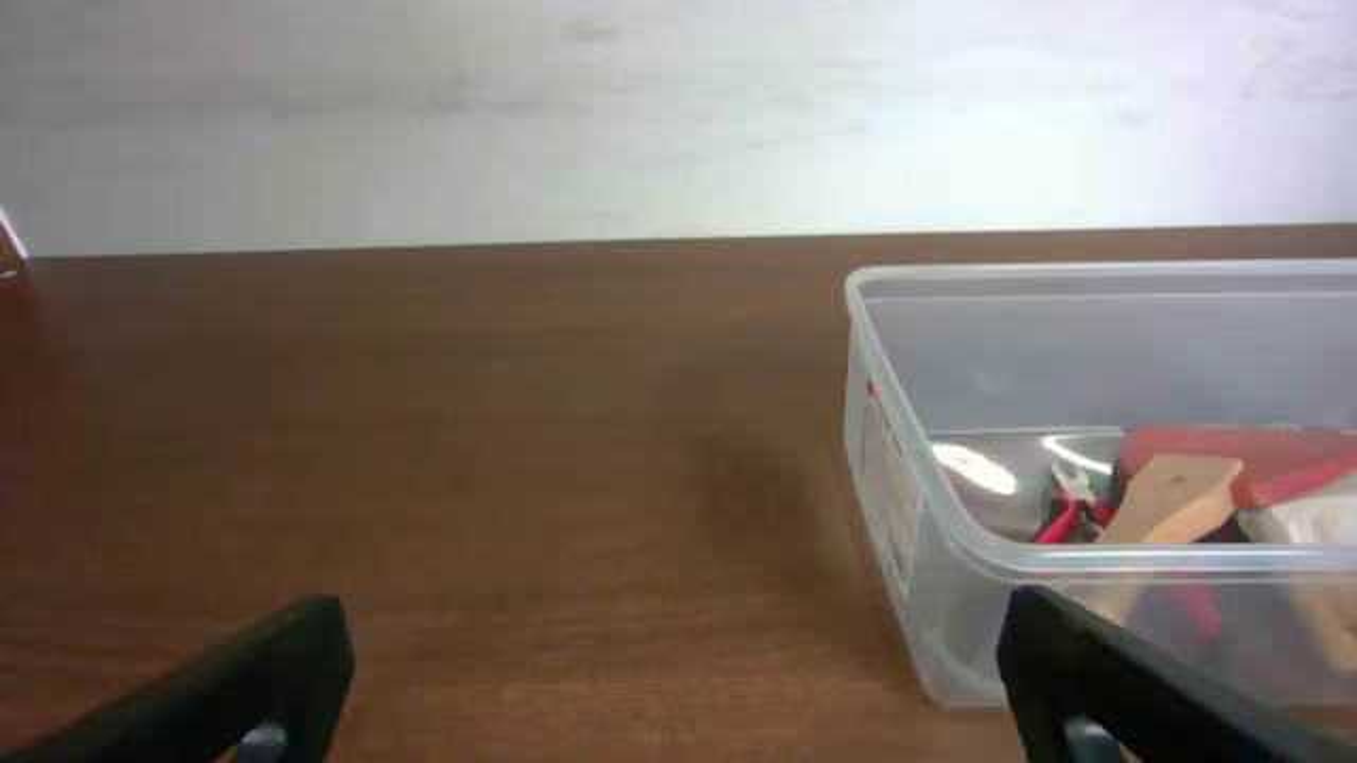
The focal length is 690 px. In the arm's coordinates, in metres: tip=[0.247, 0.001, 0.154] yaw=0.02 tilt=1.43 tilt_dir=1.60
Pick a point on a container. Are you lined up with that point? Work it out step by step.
Container: pixel (1025, 350)
Spot straight below the gripper: below the picture
Offset right in the picture ≈ 0.179 m
Offset up in the picture ≈ 0.247 m
Picture right, in the arm's axes = (cos(yaw), sin(yaw)) = (cos(0.02), sin(0.02)) = (1.000, 0.020)
Picture up, in the arm's axes = (-sin(yaw), cos(yaw)) = (-0.020, 1.000)
Move = offset right × picture right + offset up × picture up = 0.179 × (1.000, 0.020) + 0.247 × (-0.020, 1.000) = (0.174, 0.251) m
Target = tip + move = (0.247, 0.001) + (0.174, 0.251) = (0.421, 0.252) m
Distance to move = √(0.174² + 0.251²) = 0.305 m
Lined up (within 0.02 m)? 0.305 ≥ 0.02, so no
